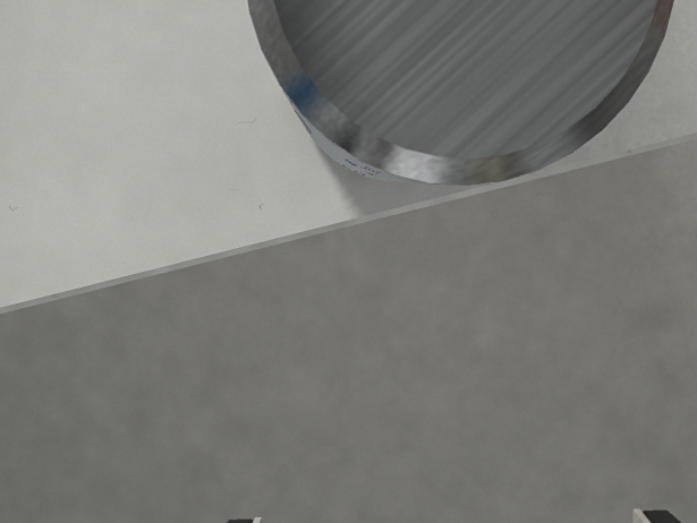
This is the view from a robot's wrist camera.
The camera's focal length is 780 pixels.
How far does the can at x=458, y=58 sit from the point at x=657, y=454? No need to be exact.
1.3 m
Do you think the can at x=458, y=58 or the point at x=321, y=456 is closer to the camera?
the can at x=458, y=58
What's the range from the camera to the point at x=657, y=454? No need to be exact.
1.2 m
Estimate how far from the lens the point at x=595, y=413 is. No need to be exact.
1.2 m
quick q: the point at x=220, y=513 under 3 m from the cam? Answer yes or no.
yes
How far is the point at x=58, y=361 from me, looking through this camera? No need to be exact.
1.2 m
